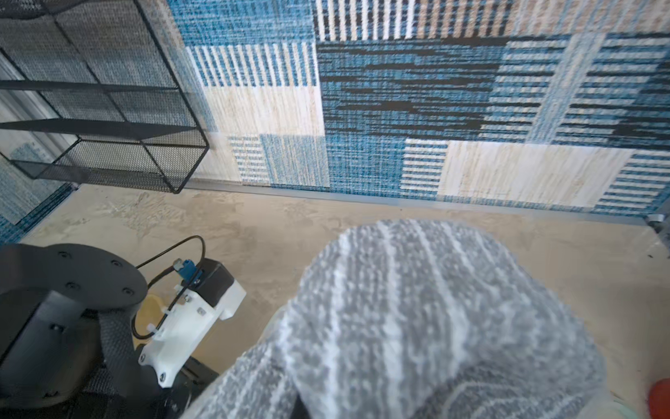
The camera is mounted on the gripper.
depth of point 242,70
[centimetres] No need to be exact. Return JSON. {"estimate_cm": 44}
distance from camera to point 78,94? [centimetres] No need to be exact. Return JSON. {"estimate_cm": 52}
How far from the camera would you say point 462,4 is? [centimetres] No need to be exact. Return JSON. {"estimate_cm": 34}
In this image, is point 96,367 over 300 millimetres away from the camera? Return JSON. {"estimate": false}
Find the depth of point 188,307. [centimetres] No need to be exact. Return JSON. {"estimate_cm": 24}
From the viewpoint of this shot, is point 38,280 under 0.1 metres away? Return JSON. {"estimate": false}
